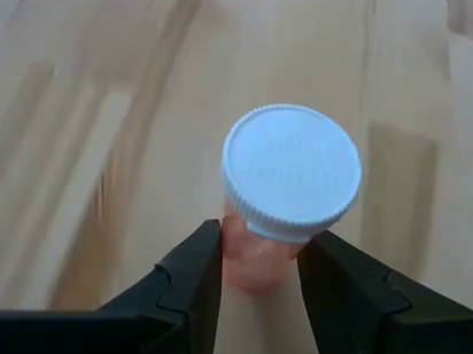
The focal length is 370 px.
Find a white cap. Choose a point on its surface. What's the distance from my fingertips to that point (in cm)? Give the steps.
Where the fingertips would meet: at (266, 239), depth ≈ 11.0 cm
White cap: at (292, 171), depth ≈ 7.1 cm
Ahead = object depth − fingertip depth = 7.1 − 11.0 = -3.9 cm
Right of the fingertips ≈ 0.1 cm
Down from the fingertips ≈ -2.0 cm
Straight-line distance = √(ahead² + right² + down²) = √((-3.9)² + 0.1² + (-2.0)²) = 4.4 cm
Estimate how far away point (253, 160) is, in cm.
7.2
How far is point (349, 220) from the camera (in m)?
0.133
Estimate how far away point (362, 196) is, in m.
0.138
